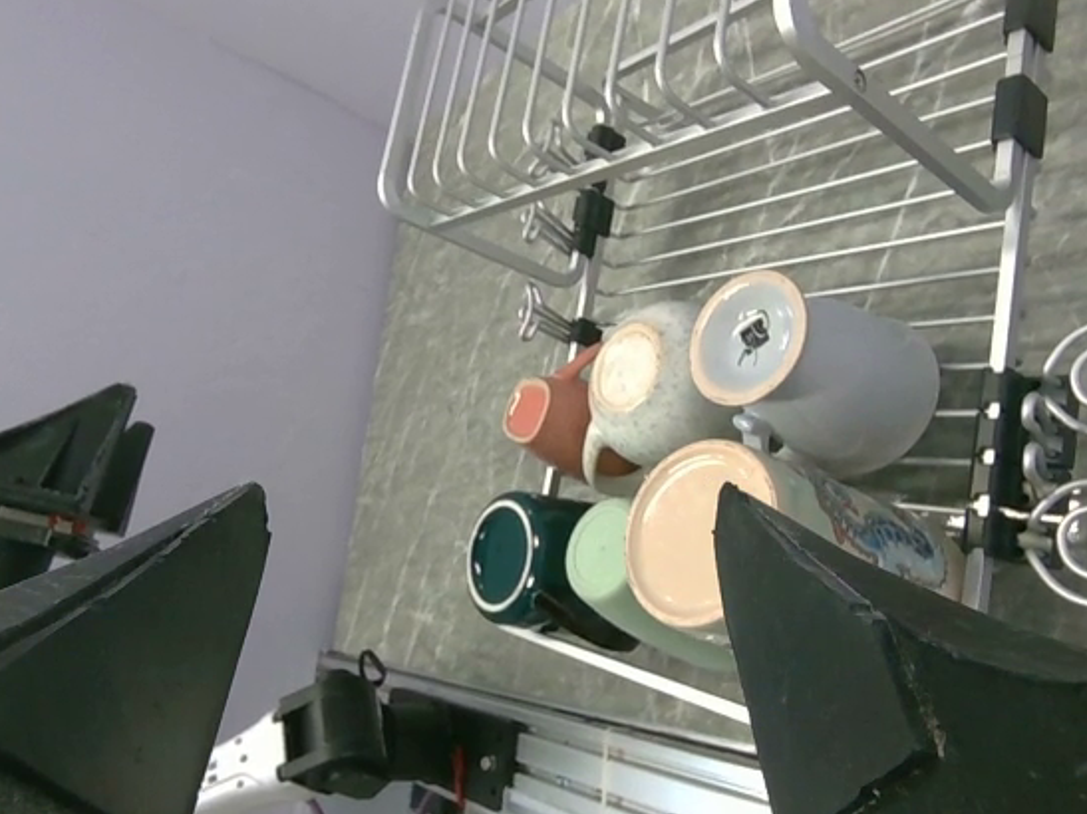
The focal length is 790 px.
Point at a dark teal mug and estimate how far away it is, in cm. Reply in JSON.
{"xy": [519, 580], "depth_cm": 46.0}
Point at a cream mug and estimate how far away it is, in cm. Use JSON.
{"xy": [831, 378], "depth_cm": 35.2}
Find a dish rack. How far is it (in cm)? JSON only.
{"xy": [791, 106], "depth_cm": 28.8}
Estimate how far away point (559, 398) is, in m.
0.482
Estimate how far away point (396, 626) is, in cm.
82.2
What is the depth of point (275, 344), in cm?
96.1
